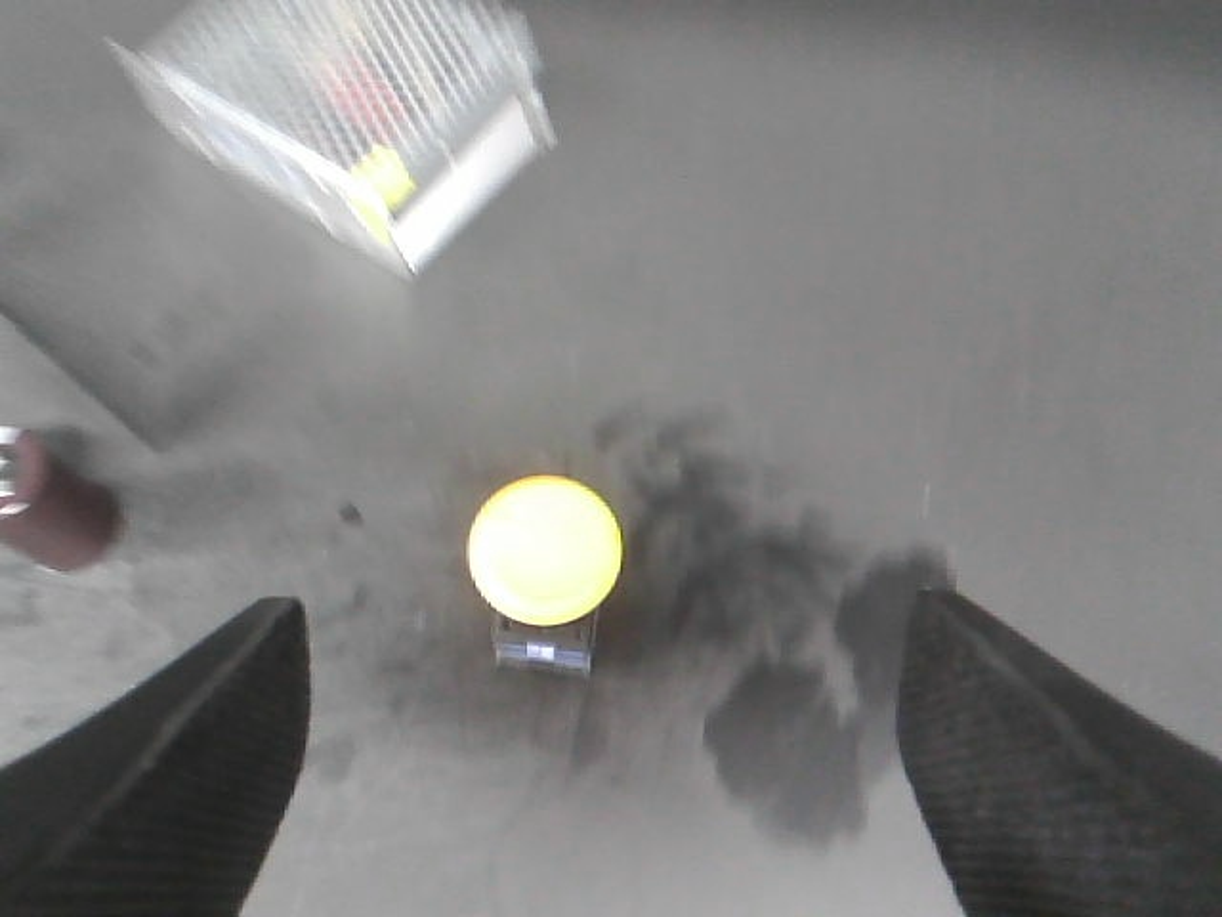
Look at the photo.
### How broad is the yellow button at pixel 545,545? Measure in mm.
39

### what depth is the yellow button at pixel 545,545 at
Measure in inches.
9.5

